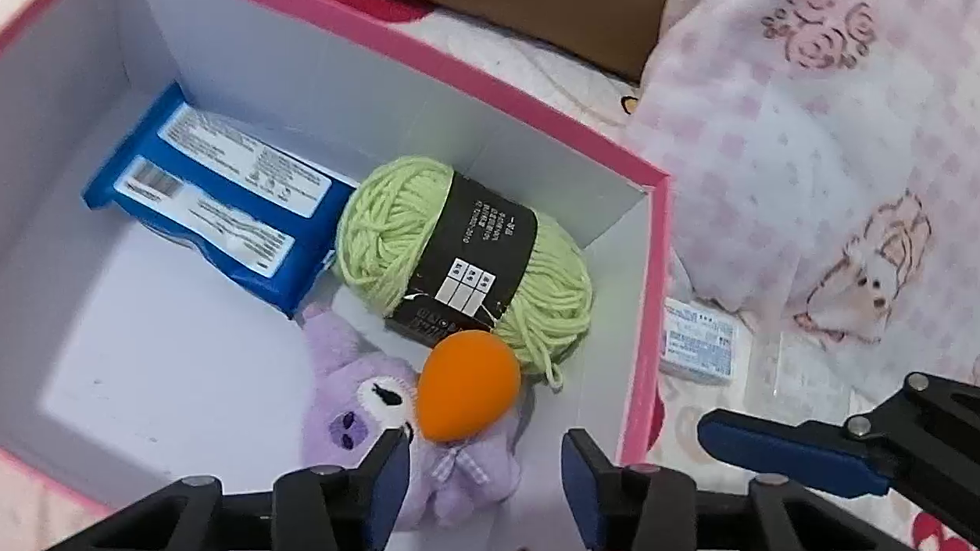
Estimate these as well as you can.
Prompt: If the blue packet located at column 262, row 214 and the orange egg-shaped sponge got mixed up and traded places, where would the orange egg-shaped sponge sit relative to the blue packet located at column 262, row 214 afterward, left or right?
Response: Left

Prompt: Shove the blue packet located at column 262, row 214 away from the orange egg-shaped sponge: does it go right or left in this picture?
Response: Left

Prompt: Suppose a sheet of paper hides the photo's left half. Would most of the pink box located at column 75, row 338 be hidden?
Response: Yes

